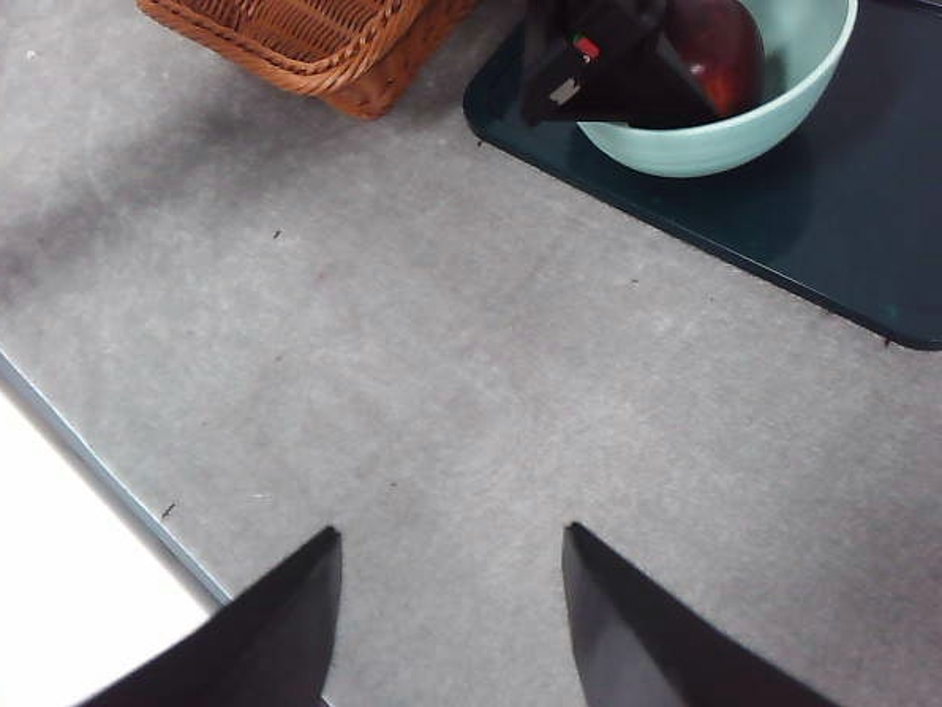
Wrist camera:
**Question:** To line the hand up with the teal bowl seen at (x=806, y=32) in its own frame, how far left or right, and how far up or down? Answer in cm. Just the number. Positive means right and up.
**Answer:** (15.0, 9.9)

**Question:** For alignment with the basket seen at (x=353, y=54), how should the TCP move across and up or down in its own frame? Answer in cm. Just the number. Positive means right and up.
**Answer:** (-4.6, 9.2)

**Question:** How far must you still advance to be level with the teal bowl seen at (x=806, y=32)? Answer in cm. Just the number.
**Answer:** 22.7

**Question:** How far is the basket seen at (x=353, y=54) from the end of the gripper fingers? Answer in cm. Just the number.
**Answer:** 29.2

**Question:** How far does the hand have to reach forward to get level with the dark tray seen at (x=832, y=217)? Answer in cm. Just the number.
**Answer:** 20.6

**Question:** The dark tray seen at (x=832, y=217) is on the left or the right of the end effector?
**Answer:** right

